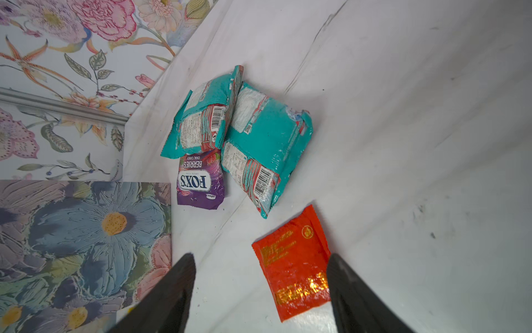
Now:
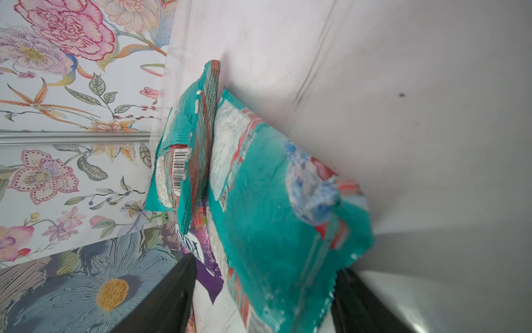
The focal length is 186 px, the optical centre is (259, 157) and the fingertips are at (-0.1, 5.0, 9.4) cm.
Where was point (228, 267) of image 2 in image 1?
[247, 160]
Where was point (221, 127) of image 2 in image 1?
[245, 99]
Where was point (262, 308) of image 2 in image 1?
[270, 160]
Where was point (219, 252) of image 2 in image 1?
[238, 159]
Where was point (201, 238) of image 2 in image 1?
[212, 170]
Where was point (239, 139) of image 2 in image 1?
[259, 103]
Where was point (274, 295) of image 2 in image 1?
[277, 150]
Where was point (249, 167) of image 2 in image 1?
[265, 112]
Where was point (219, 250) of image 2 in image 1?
[238, 158]
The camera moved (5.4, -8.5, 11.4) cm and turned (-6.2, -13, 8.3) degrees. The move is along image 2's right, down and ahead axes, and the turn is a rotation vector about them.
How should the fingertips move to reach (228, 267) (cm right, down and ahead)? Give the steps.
Same point in image 1: (247, 160)
Lens distortion: small
Without the rotation = (247, 160) rotated by (6.2, 13, -8.3) degrees = (289, 138)
Disparity in y = 138 - 267 = -129 px
Pixels from centre = 138 - 157 = -19 px
Depth = (focal length × move down - pixels from centre × move ahead) / disparity = (186 × (-8.5) - (-19) × 11.4) / (-129) = (-1581 - (-216.6)) / (-129) = -1364.4 / (-129) = 10.6 cm
Right of the camera ≈ -1.7 cm
Down from the camera ≈ 5.9 cm
Offset = (right, down, depth) - fingertips = (-1.7, 5.9, 10.6) - (-0.1, 5.0, 9.4) = (-1.6, 0.9, 1.2) cm
Between the fingers? maybe
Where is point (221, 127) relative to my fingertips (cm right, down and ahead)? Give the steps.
Same point in image 1: (245, 99)
Lens distortion: small
Without the rotation = (245, 99) rotated by (6.2, 13, -8.3) degrees = (277, 75)
Disparity in x = 277 - 221 = 56 px
Pixels from centre = 277 - 259 = 18 px
Depth = (focal length × move right - pixels from centre × move ahead) / disparity = (186 × 5.4 - 18 × 11.4) / 56 = (1004.4 - 205.2) / 56 = 799.2 / 56 = 14.3 cm
Right of the camera ≈ -2.9 cm
Down from the camera ≈ -2.1 cm
Offset = (right, down, depth) - fingertips = (-2.9, -2.1, 14.3) - (-0.1, 5.0, 9.4) = (-2.8, -7.1, 4.9) cm
Between the fingers? no
